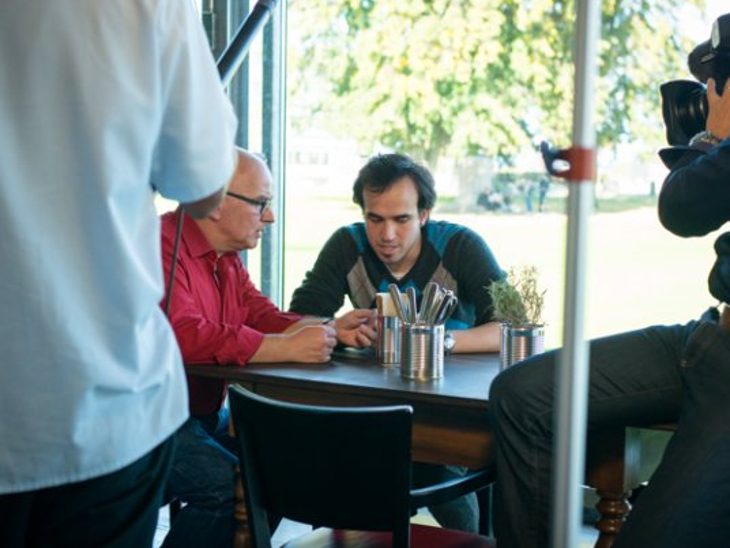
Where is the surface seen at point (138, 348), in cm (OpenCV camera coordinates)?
(-26, 9, 131)

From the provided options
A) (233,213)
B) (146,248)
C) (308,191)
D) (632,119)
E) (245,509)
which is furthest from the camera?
(308,191)

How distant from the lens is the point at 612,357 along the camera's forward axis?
206 cm

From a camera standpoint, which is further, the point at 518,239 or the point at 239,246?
the point at 518,239

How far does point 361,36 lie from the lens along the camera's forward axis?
392 cm

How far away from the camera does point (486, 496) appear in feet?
9.20

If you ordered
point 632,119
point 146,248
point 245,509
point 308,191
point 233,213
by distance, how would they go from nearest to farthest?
1. point 146,248
2. point 245,509
3. point 233,213
4. point 632,119
5. point 308,191

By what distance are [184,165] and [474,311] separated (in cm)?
181

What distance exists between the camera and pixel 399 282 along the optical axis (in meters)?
3.06

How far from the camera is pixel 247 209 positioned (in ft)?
8.86

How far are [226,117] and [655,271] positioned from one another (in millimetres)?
2387

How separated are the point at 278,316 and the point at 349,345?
0.28m

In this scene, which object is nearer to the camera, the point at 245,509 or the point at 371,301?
the point at 245,509

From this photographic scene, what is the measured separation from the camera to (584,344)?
1.09m

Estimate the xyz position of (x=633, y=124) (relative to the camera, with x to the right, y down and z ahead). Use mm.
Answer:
(812, -450, 3440)

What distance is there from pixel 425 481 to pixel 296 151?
1594mm

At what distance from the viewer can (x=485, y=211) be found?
3795 millimetres

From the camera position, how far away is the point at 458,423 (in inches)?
87.0

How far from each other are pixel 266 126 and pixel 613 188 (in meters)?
1.29

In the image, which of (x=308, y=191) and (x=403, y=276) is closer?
(x=403, y=276)

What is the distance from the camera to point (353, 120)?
13.0 feet

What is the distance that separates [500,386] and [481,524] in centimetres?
87

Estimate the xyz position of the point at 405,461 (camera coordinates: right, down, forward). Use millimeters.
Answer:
(66, 307, 1860)
